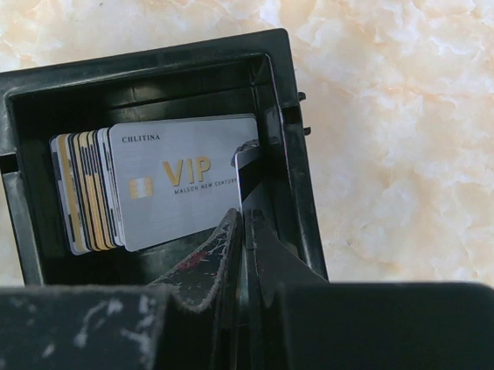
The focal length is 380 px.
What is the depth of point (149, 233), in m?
0.167
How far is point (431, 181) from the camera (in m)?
0.238
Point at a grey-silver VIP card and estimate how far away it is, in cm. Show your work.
Pixel: (174, 169)
Edges: (181, 121), (196, 232)
Apparent size = √((196 − 181)² + (232 − 121)²) = 112 px
Actual size ≈ 5.2 cm
Depth = focal length × actual size / apparent size = 380 × 5.2 / 112 = 17.6 cm
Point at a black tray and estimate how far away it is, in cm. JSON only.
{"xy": [226, 67], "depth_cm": 15.8}
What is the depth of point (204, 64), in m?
0.149
